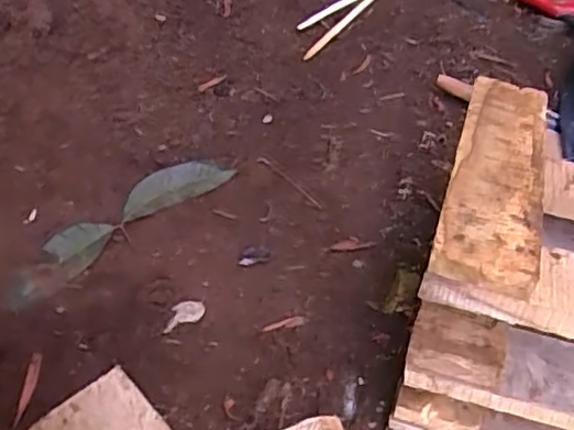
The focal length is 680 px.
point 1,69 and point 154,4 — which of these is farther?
point 154,4

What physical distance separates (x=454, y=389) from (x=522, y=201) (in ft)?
0.43

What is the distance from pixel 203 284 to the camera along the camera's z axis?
0.60 metres

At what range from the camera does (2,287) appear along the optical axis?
57.7 centimetres

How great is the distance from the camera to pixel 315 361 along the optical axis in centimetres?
55.9

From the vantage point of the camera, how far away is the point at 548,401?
1.410 feet

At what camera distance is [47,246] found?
1.970ft

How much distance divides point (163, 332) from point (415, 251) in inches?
9.39

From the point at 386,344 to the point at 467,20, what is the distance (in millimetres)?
496

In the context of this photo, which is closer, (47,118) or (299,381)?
(299,381)

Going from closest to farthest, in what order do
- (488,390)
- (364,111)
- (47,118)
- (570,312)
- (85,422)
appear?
(570,312) < (488,390) < (85,422) < (47,118) < (364,111)

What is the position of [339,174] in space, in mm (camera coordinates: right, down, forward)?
(54, -42, 693)

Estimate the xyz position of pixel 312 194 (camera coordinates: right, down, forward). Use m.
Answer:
(0.026, -0.021, 0.665)

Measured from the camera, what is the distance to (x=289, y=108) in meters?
0.75

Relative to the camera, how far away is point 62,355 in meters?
0.54

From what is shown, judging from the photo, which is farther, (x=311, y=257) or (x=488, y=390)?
(x=311, y=257)

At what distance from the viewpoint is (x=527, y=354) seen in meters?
0.46

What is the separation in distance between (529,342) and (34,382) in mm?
359

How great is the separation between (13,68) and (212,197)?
0.733ft

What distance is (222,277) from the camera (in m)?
0.60

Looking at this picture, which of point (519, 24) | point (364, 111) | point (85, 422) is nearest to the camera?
point (85, 422)

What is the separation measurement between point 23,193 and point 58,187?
2.9 centimetres

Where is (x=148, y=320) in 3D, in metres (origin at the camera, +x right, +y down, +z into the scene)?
(-0.112, 0.086, 0.569)
